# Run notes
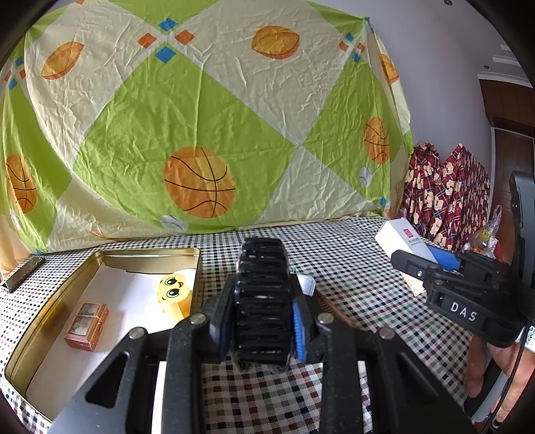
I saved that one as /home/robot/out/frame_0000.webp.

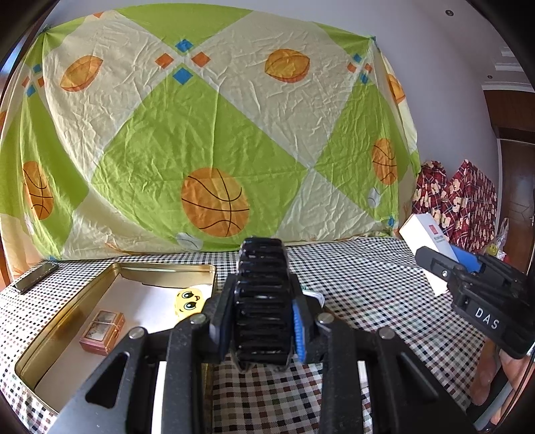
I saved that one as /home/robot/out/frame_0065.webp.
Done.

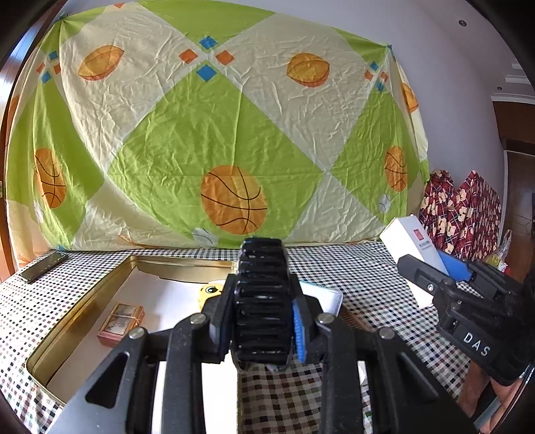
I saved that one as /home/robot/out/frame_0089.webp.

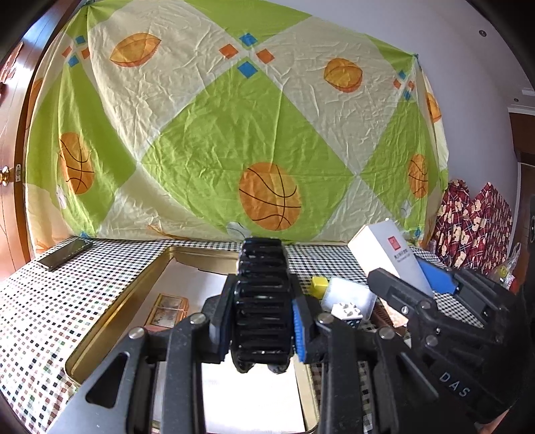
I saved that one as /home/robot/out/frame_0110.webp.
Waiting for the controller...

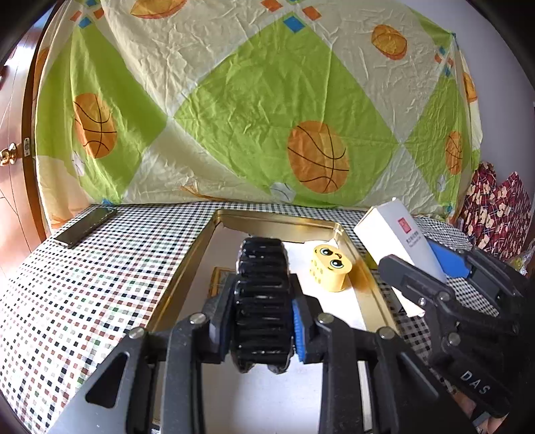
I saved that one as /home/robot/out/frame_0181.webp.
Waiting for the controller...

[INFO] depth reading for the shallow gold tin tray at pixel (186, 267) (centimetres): 20.3
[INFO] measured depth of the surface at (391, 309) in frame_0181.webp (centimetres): 20.9
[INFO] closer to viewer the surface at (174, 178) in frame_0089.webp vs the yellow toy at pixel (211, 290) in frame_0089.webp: yellow toy at pixel (211, 290) in frame_0089.webp
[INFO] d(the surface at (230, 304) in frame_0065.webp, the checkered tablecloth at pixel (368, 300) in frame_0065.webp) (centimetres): 29.2
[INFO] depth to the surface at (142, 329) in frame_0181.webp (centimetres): 6.6
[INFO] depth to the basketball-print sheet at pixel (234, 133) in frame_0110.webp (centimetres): 40.9
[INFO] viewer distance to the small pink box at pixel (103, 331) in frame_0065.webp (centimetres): 16.5
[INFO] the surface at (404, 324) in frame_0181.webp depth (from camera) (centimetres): 18.5
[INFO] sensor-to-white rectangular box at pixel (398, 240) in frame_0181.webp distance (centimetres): 10.2
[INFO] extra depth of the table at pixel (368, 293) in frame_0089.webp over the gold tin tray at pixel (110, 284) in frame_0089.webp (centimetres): 8.8
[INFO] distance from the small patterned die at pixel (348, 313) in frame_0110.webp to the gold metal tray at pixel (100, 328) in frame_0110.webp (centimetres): 27.3
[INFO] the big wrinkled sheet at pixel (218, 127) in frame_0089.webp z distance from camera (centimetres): 40.2
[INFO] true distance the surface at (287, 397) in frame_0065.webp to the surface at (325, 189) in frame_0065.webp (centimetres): 48.4
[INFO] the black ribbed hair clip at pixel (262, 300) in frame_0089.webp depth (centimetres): 8.8
